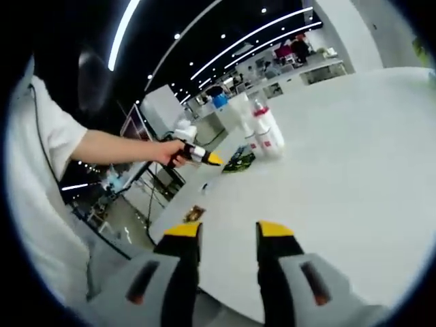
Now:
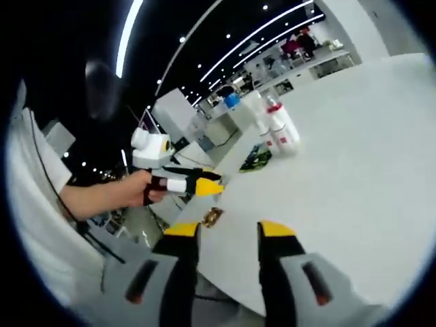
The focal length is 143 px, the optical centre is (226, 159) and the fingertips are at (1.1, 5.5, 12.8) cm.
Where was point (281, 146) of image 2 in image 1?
[265, 149]
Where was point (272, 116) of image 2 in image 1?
[258, 120]
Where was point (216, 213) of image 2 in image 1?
[198, 212]
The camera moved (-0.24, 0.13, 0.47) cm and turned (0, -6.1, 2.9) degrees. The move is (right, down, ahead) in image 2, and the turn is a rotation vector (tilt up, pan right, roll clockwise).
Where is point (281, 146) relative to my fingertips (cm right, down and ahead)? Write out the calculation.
Match in image 1: (265, 149)
Lens distortion: small
Without the rotation = (265, 149) rotated by (0, 6.1, -2.9) degrees = (281, 146)
Shift in x = 281 − 281 = 0 px, too small to triangulate
Depth ≈ 34.3 cm
Right of the camera ≈ 13.7 cm
Down from the camera ≈ -3.4 cm
From the fingertips = (right, down, depth) − fingertips = (13.7, -3.4, 34.3) − (1.1, 5.5, 12.8) = (12.6, -8.9, 21.5) cm
If I closed now, would that point be between the fingertips? no
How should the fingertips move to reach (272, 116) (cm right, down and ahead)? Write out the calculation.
Match in image 1: (258, 120)
Lens distortion: small
Without the rotation = (258, 120) rotated by (0, 6.1, -2.9) degrees = (272, 117)
Shift in y = 117 − 116 = 1 px, too small to triangulate
Depth ≈ 31.8 cm
Right of the camera ≈ 10.9 cm
Down from the camera ≈ -10.2 cm
From the fingertips = (right, down, depth) − fingertips = (10.9, -10.2, 31.8) − (1.1, 5.5, 12.8) = (9.8, -15.7, 19.0) cm
If I closed now, would that point be between the fingertips? no
